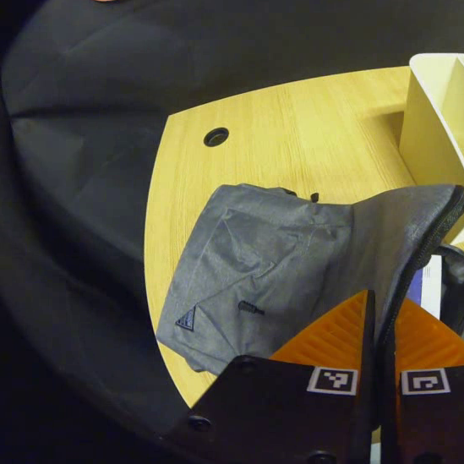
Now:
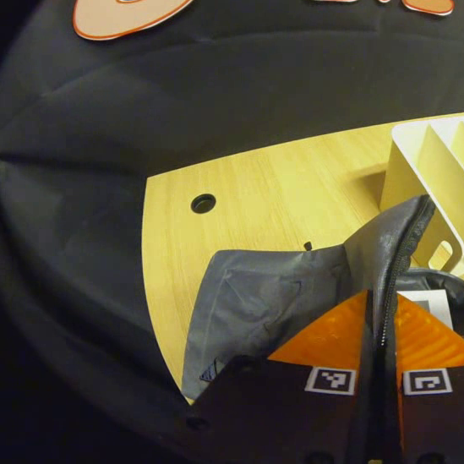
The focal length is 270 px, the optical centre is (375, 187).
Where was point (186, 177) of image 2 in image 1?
[205, 112]
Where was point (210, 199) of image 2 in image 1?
[223, 132]
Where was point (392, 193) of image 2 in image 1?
[411, 131]
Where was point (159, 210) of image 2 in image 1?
[173, 145]
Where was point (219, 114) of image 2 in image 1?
[237, 51]
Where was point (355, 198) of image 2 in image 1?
[372, 133]
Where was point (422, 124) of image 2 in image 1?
[448, 58]
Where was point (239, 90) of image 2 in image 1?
[257, 26]
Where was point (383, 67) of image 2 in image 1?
[415, 4]
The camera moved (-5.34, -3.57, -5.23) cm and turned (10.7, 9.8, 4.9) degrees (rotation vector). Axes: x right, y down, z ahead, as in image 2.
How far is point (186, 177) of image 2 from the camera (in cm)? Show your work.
Match in image 1: (205, 112)
Lens distortion: too large to triangulate
Depth by eye ~ 52.9 cm
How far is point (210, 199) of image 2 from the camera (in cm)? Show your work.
Match in image 1: (223, 132)
Lens distortion: too large to triangulate
Depth by eye ~ 49.7 cm
